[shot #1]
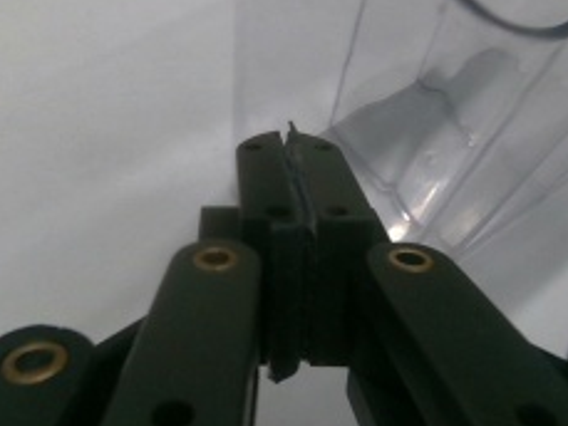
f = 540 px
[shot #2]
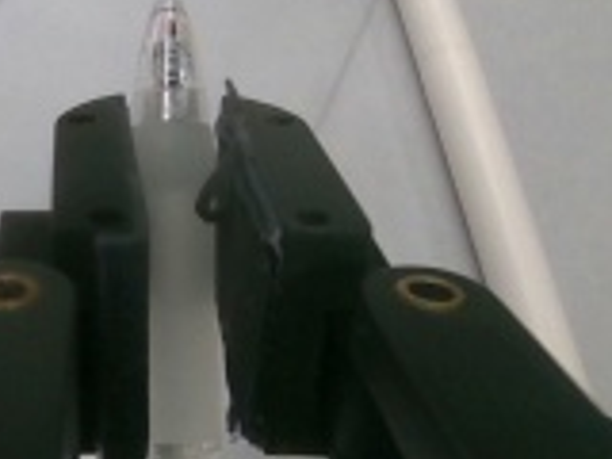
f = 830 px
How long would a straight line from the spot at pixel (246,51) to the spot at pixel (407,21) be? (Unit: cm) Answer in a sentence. From the spot at pixel (246,51) to the spot at pixel (407,21) it is 3.9 cm.
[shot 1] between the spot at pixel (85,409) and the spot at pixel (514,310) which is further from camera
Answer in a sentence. For the spot at pixel (85,409) versus the spot at pixel (514,310), the deeper object is the spot at pixel (514,310).
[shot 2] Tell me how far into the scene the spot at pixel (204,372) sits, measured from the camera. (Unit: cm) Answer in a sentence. The spot at pixel (204,372) appears at a camera distance of 9.8 cm.
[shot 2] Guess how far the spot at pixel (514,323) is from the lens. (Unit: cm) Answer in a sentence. The depth at the spot at pixel (514,323) is 8.0 cm.
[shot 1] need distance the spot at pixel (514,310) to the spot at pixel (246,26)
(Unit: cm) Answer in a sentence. The distance of the spot at pixel (514,310) from the spot at pixel (246,26) is about 13.7 cm.
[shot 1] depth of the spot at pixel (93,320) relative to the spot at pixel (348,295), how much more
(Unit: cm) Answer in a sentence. From the camera, the spot at pixel (93,320) is more distant than the spot at pixel (348,295) by 5.2 cm.
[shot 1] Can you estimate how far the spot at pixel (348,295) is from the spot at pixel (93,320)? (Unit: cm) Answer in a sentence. The straight-line distance between the spot at pixel (93,320) and the spot at pixel (348,295) is 8.2 cm.
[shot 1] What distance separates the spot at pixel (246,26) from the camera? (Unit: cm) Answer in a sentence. The distance from the camera to the spot at pixel (246,26) comes out to 20.8 cm.
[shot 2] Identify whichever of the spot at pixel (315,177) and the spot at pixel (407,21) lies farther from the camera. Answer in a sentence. Depth comparison of the spot at pixel (315,177) and the spot at pixel (407,21): the farther is the spot at pixel (407,21).
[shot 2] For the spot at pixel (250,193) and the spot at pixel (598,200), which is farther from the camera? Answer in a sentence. Between the spot at pixel (250,193) and the spot at pixel (598,200), the one lying at greater depth is the spot at pixel (598,200).
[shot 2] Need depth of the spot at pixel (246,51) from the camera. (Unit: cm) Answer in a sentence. The spot at pixel (246,51) sits 20.1 cm from the camera.
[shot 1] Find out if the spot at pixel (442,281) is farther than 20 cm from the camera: no
